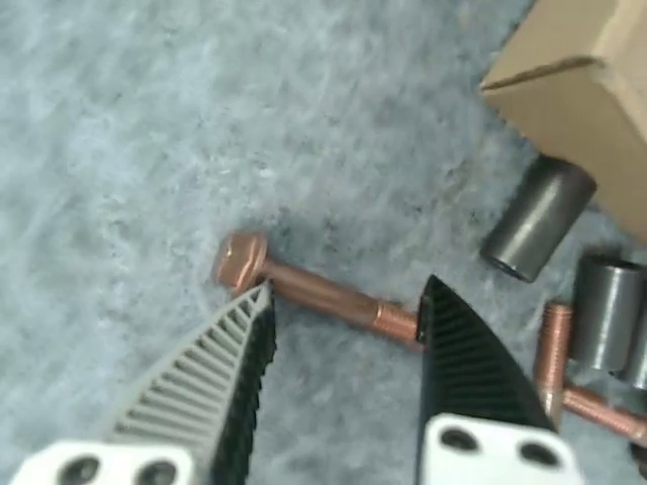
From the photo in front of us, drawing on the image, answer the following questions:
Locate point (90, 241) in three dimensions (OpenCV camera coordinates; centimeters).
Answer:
(-6.2, 0.0, 12.6)

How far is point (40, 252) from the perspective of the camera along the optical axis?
0.124m

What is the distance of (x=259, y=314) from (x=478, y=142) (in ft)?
0.290

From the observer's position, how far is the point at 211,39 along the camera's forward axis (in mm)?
123

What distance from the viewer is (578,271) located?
0.162 metres

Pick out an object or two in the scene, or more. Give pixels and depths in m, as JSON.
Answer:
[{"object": "copper bolt", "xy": [312, 295], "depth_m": 0.133}]

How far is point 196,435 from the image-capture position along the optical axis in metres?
0.080

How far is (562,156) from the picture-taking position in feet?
0.475

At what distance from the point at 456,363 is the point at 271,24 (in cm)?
9.8

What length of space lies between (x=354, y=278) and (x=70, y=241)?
0.268 ft

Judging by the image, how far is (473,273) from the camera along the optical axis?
6.03 inches

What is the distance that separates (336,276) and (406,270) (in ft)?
0.078

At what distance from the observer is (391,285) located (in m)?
0.147

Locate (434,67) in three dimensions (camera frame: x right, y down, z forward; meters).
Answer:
(0.035, -0.052, 0.137)

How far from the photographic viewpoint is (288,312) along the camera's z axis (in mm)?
140
